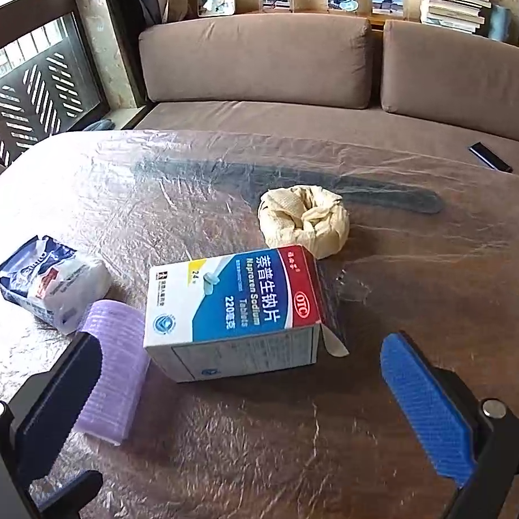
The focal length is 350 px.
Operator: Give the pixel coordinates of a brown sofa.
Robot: (374, 88)
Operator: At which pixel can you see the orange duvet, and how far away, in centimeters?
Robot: The camera can't see the orange duvet from here.
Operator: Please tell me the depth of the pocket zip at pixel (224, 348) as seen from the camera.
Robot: I'd need a view that shows the pocket zip, and this one doesn't.
